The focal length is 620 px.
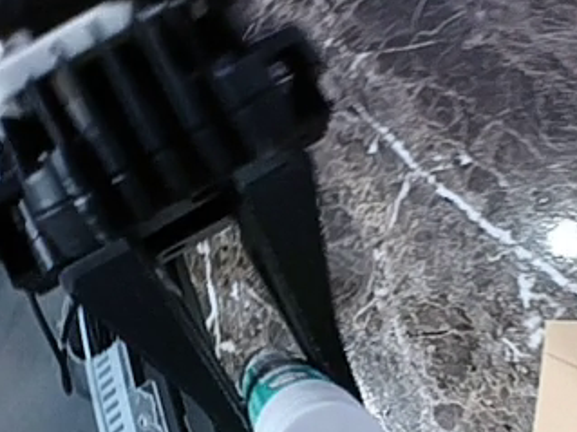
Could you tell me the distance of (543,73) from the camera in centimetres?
37.4

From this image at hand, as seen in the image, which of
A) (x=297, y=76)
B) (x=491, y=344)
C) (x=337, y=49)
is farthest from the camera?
(x=337, y=49)

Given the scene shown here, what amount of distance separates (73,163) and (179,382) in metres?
0.059

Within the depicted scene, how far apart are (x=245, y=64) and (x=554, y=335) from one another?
23.8 cm

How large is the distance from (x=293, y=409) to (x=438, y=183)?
29.5 centimetres

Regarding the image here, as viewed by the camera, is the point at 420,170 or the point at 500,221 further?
the point at 420,170

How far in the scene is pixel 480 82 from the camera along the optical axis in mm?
401

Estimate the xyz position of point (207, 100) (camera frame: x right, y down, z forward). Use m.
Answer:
(-0.019, -0.027, 0.144)

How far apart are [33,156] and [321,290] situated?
0.079 metres

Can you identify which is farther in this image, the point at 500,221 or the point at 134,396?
the point at 134,396

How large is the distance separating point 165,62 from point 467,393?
0.257 metres

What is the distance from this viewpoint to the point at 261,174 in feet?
0.485

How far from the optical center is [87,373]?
50.0cm

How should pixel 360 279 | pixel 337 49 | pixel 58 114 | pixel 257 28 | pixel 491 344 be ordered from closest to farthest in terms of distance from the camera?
1. pixel 58 114
2. pixel 491 344
3. pixel 360 279
4. pixel 337 49
5. pixel 257 28

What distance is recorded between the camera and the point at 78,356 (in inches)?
20.31

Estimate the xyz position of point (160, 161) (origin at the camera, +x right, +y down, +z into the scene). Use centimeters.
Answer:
(-3.0, -1.3, 14.1)

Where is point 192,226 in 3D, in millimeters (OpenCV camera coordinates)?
(-27, 3, 173)

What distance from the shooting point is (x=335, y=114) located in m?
0.464

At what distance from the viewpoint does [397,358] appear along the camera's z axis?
0.353 metres

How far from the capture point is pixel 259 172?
148 mm

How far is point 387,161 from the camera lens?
1.371 feet

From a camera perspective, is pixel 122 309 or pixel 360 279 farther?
pixel 360 279

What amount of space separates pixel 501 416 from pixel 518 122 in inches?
7.13
